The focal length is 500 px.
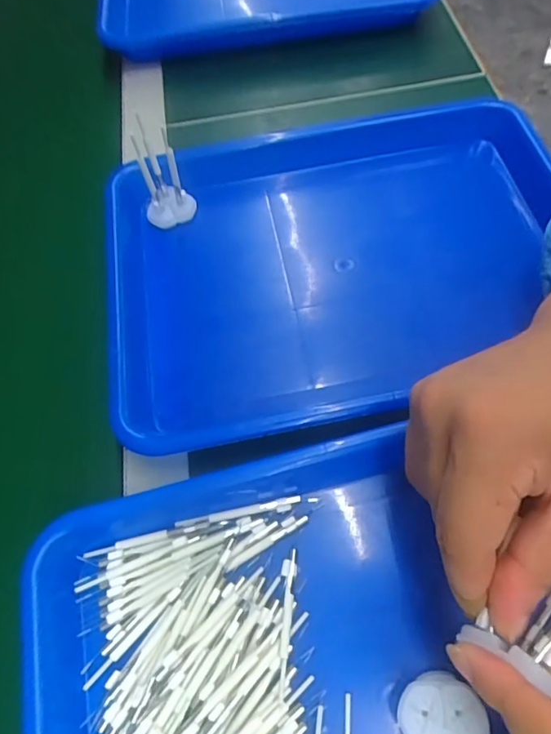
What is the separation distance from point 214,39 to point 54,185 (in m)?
0.50

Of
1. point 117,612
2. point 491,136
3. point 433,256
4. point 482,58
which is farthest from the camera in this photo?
point 482,58

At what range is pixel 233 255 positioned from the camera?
389mm

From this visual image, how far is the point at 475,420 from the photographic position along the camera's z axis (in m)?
0.18

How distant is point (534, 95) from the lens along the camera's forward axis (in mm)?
1556

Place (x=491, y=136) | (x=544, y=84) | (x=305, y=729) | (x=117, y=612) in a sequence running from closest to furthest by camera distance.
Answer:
(x=305, y=729) < (x=117, y=612) < (x=491, y=136) < (x=544, y=84)

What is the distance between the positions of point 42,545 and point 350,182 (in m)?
0.34

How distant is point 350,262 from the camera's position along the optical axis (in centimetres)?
36.6

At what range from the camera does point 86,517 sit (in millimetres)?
265

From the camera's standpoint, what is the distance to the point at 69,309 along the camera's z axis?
103.2 centimetres

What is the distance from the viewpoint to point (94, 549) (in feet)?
0.91

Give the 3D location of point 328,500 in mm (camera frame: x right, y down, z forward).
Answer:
(31, 77, 283)

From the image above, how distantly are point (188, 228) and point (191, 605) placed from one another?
0.892 ft

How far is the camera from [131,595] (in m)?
0.26

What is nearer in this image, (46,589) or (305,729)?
(305,729)

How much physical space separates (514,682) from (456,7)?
2159 mm

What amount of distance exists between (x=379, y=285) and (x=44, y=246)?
31.07 inches

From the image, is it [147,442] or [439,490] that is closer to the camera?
[439,490]

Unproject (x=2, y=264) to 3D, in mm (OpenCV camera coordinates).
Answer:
(-504, -190, 934)

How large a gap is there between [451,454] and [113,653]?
0.20 metres

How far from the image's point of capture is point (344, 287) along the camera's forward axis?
1.182 feet

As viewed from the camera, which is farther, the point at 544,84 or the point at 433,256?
the point at 544,84

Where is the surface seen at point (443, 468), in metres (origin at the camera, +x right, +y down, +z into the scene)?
(0.064, 0.039, 0.187)
